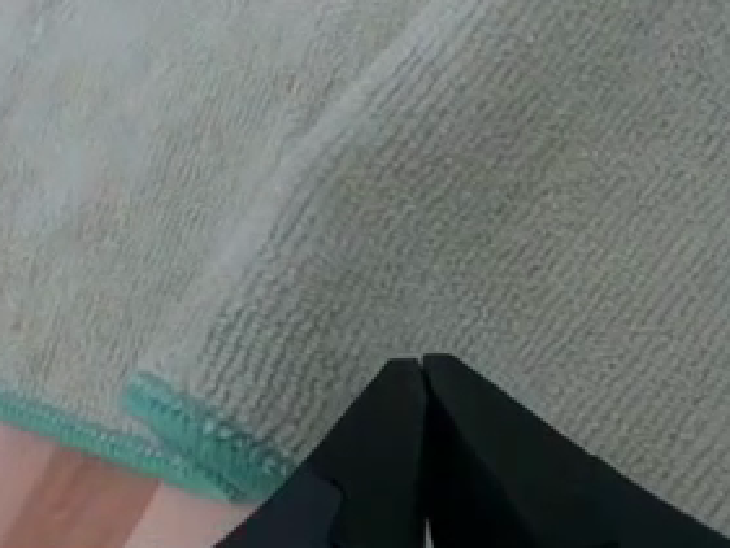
- does pixel (190, 286) sit closer to the lens than pixel (190, 409) does
Yes or no?
- no
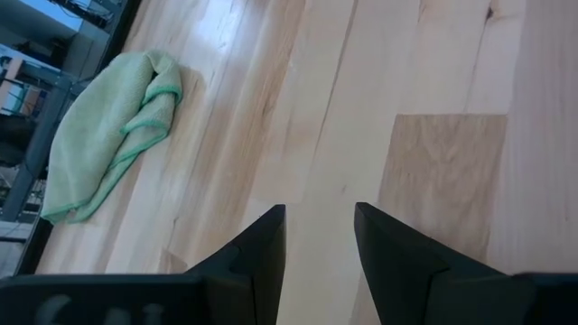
- does pixel (356, 279) sit closer to the lens than pixel (271, 129) does
Yes or no?
- yes
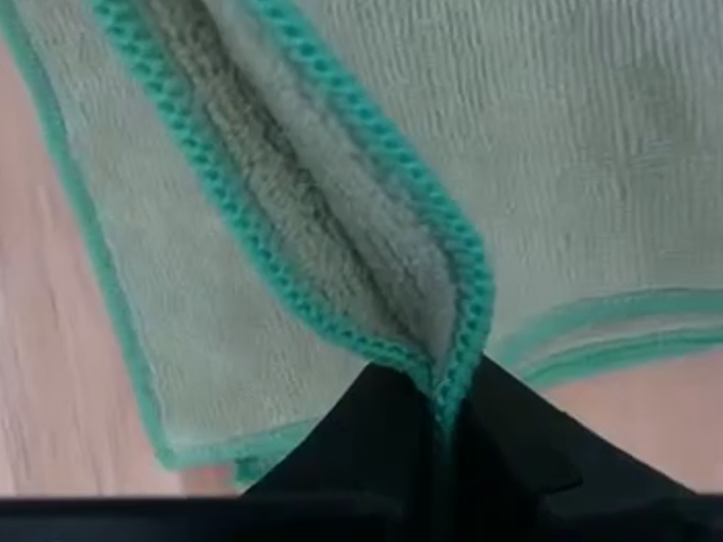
- does pixel (421, 384) sit closer to the lens than pixel (262, 71) does
Yes or no?
- yes
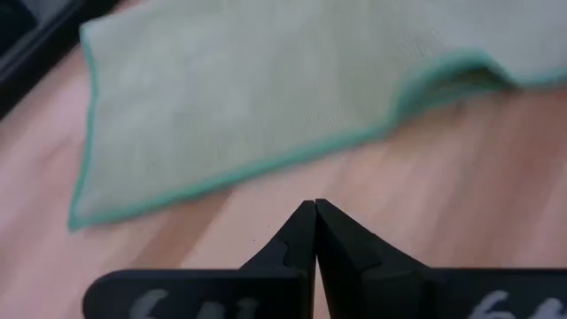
- does pixel (89, 132) sit closer to the lens than pixel (480, 126) does
Yes or no?
- no
